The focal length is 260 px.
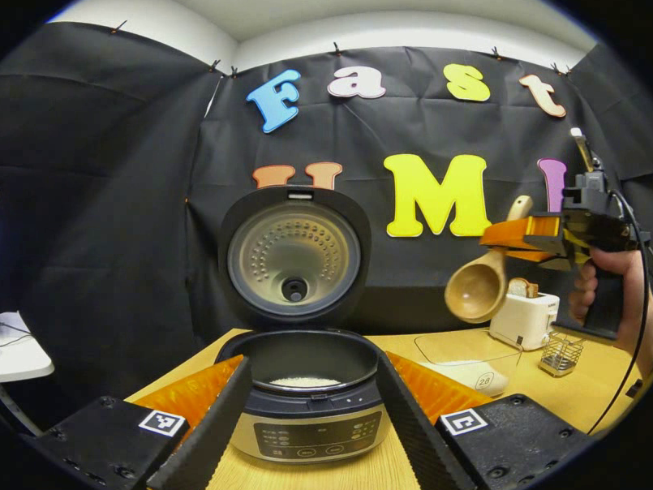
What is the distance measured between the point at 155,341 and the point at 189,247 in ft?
1.331

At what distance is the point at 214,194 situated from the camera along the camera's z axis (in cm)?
83.3

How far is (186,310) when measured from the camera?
0.810 metres

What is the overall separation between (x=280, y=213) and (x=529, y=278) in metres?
0.788

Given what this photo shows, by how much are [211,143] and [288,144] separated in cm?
32.5

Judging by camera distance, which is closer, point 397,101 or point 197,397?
point 197,397

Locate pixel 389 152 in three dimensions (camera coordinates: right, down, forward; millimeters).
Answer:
(198, -326, 737)

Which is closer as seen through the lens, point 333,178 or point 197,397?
point 197,397

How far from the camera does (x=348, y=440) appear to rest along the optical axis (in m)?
0.169

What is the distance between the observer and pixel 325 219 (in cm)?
33.3

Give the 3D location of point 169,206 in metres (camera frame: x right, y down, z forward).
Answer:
(-0.557, -0.159, 0.780)

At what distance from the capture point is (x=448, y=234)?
0.693 metres

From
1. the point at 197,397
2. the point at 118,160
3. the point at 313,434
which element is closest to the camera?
the point at 197,397

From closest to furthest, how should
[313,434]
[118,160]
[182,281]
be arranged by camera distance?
[313,434] < [118,160] < [182,281]

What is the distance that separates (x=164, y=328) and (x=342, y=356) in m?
0.713

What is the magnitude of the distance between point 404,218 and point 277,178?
437 mm

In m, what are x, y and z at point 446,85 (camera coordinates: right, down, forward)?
(0.436, -0.654, 0.679)

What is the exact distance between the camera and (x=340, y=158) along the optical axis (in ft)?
2.586

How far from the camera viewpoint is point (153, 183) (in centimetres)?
72.5

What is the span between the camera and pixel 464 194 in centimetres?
67.3

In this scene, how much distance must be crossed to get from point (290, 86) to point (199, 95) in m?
0.411

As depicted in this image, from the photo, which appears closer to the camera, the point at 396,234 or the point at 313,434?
the point at 313,434

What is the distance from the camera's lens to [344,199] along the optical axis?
31.6 centimetres
